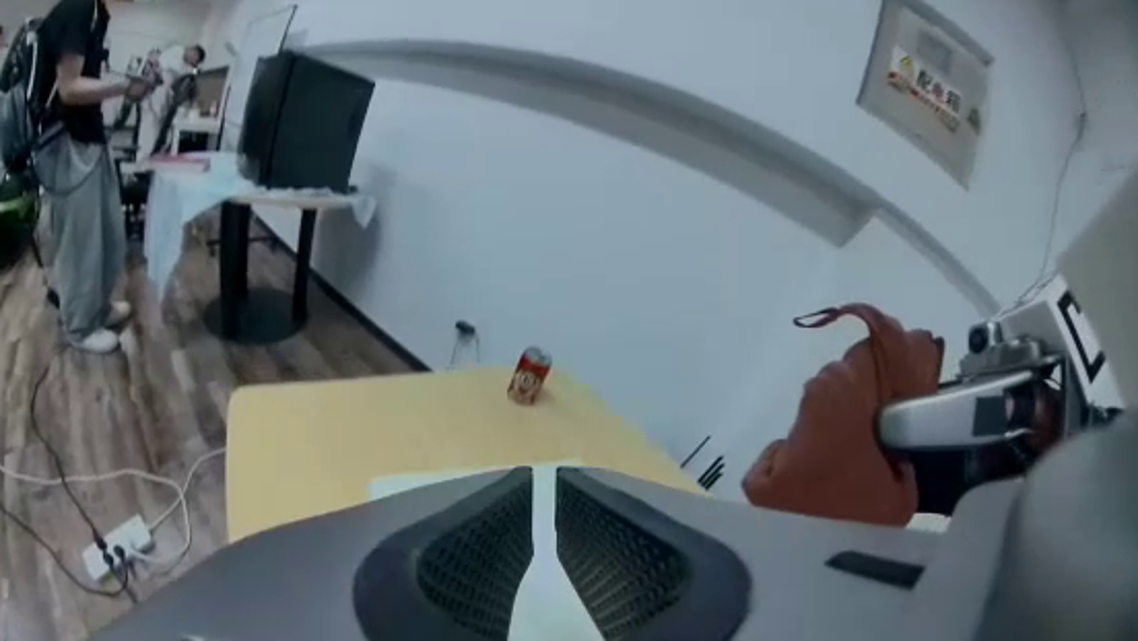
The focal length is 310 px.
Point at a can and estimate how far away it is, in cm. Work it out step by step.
Pixel: (532, 367)
Edges: (517, 400), (541, 352)
Size in the image = √((541 - 517)² + (400 - 352)²) = 54 px
True size ≈ 9.2 cm
Distance from the camera = focal length · true size / size in the image = 310 · 9.2 / 54 = 52.8 cm
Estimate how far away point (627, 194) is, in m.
1.01
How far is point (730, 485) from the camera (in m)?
0.97
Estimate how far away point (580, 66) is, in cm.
88.1
